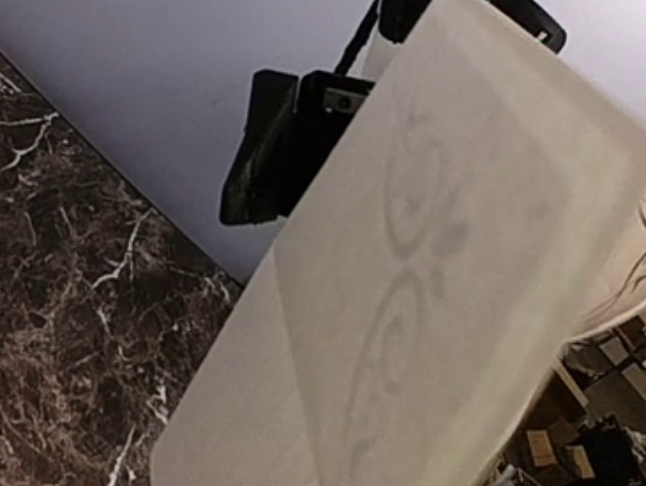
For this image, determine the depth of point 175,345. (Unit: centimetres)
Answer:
60.7 cm
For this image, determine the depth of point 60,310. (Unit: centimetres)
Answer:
51.3 cm
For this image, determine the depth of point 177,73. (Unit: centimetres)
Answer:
74.9 cm
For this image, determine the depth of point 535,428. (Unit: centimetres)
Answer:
343.9 cm
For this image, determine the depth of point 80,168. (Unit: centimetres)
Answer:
67.5 cm
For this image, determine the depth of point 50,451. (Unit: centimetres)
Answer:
40.8 cm
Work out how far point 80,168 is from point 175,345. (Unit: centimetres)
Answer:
24.4 cm
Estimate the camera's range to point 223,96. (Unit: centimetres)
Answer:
75.6 cm
